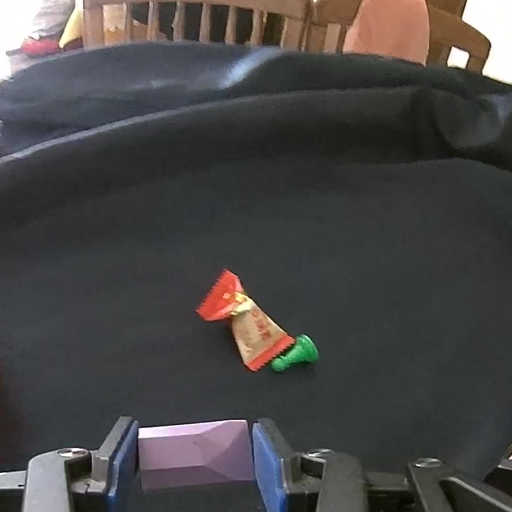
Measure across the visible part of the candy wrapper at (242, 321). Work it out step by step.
Real size: about 5.2 cm
Endpoints: (211, 288), (274, 356)
Size in pixels = sqrt((274 - 211)^2 + (356 - 288)^2) = 93 px
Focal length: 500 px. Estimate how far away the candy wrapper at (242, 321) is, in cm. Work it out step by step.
Distance from the camera = focal length * real size / size in pixels = 500 * 5.2 / 93 = 28.0 cm
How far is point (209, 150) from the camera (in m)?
0.353
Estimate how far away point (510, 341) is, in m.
0.299
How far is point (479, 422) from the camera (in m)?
0.257
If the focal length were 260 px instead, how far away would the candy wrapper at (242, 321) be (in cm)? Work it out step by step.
Distance from the camera = focal length * real size / size in pixels = 260 * 5.2 / 93 = 14.5 cm
